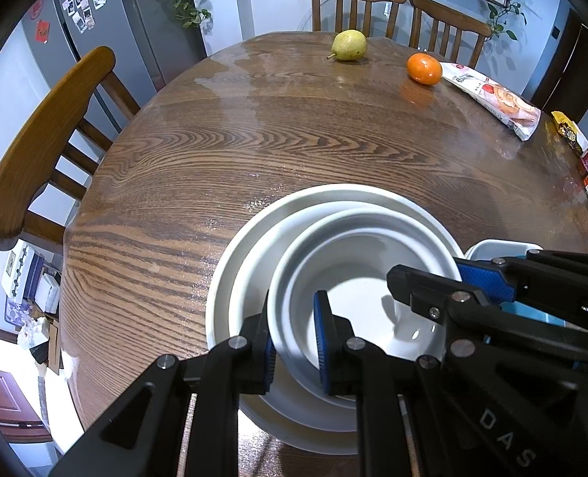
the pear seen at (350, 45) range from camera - 0.27 meters
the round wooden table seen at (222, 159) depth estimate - 0.22 meters
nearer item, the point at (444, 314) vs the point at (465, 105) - the point at (444, 314)
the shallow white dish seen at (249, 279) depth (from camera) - 0.11 meters
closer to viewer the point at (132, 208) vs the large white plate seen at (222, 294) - the large white plate seen at (222, 294)
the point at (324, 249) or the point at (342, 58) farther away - the point at (342, 58)
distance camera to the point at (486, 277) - 0.08 meters
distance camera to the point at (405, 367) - 0.07 meters
